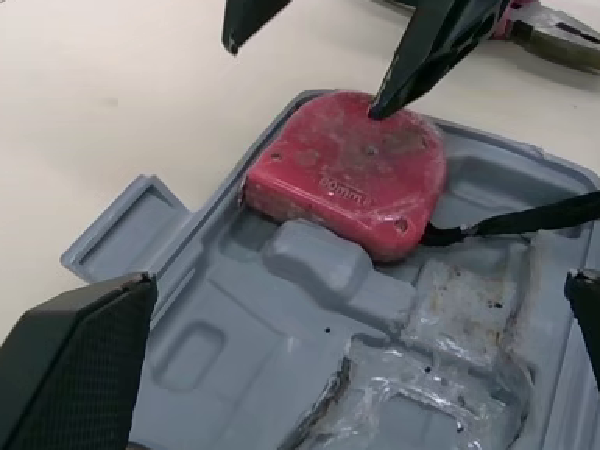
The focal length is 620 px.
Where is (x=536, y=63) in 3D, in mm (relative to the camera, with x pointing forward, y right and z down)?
(310, 120, -82)

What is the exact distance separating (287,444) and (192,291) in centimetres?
6.3

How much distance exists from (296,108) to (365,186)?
59 mm

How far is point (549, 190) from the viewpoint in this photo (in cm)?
21.7

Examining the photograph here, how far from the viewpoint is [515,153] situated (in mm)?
225

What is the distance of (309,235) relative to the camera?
0.659 feet

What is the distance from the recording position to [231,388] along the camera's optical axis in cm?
17.7

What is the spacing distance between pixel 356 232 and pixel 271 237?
31 millimetres

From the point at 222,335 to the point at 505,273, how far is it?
0.314ft

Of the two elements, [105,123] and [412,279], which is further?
[105,123]

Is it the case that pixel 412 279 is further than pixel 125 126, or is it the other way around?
pixel 125 126

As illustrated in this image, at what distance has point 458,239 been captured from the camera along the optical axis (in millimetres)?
208

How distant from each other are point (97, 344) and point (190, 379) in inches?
4.32

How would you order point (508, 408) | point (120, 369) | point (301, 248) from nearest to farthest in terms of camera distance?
1. point (120, 369)
2. point (508, 408)
3. point (301, 248)

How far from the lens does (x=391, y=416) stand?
0.176m

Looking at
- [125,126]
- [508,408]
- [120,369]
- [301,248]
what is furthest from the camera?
[125,126]

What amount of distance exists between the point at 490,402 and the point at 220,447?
7.8 centimetres

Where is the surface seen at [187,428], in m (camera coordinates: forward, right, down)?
(0.168, -0.031, 0.056)

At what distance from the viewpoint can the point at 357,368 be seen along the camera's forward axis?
0.183 m

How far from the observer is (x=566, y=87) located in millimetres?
296

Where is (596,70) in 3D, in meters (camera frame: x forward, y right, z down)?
(0.304, 0.148, -0.077)

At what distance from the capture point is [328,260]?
0.195 m

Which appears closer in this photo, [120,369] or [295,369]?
[120,369]
